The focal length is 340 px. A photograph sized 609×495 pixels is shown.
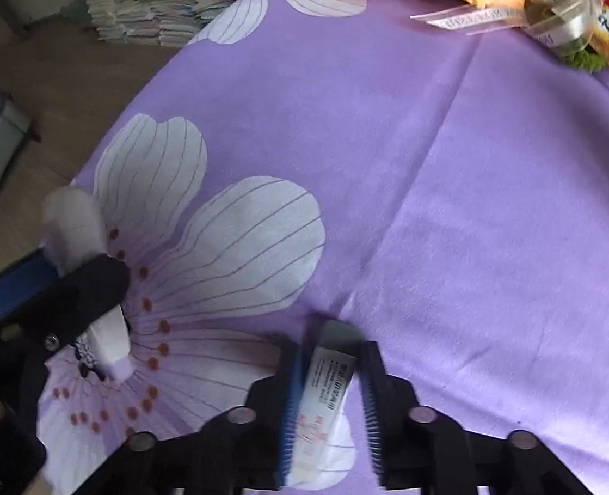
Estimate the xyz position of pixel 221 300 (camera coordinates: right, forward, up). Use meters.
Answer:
(-0.033, 0.130, -0.021)

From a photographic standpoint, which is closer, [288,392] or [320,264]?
[288,392]

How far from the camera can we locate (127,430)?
118 millimetres

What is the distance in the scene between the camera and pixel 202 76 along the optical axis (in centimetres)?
17.6

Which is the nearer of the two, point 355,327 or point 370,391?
point 370,391

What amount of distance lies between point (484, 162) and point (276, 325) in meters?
0.117

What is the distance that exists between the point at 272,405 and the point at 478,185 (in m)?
0.121

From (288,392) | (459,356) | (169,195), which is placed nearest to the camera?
(288,392)

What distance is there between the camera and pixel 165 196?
0.150 metres

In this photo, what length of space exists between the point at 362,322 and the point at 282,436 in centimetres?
5.8

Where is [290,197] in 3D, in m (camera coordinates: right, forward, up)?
(-0.006, 0.141, 0.021)

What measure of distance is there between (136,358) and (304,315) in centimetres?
7.6

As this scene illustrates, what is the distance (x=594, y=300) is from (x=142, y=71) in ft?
4.327

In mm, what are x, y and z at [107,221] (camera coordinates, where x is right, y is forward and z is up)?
(-101, 151, 14)

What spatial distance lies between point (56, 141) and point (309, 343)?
133.9 centimetres

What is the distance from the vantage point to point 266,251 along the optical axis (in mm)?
134

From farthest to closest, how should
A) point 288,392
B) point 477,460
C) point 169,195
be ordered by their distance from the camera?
1. point 169,195
2. point 288,392
3. point 477,460

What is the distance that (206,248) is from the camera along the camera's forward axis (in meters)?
0.138

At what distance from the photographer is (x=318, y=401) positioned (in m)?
0.113

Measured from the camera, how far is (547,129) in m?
0.138

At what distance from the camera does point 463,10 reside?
0.512 feet

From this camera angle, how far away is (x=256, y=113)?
15.9cm

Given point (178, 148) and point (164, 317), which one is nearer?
point (164, 317)
